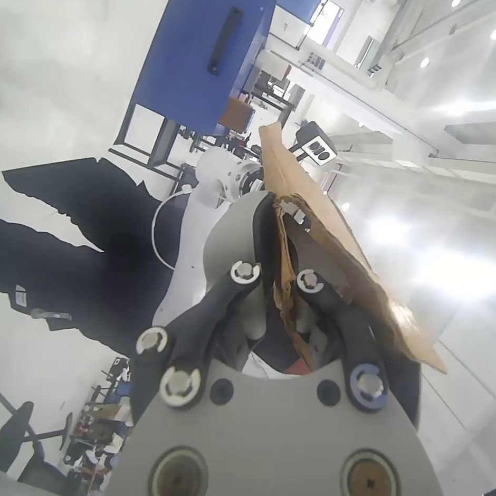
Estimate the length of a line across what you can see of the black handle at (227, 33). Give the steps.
Actual span ≈ 14.4 cm
Edge pixels: (210, 73), (238, 8)
Span in pixels = √((238 − 210)² + (73 − 8)²) = 71 px
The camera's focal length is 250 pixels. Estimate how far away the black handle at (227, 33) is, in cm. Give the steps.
Depth = focal length × actual span ÷ span in pixels = 250 × 14.4 ÷ 71 = 50.7 cm
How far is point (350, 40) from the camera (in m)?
5.760
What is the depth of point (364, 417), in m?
0.055
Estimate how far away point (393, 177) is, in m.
6.118
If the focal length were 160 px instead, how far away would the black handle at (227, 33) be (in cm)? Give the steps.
Depth = focal length × actual span ÷ span in pixels = 160 × 14.4 ÷ 71 = 32.5 cm
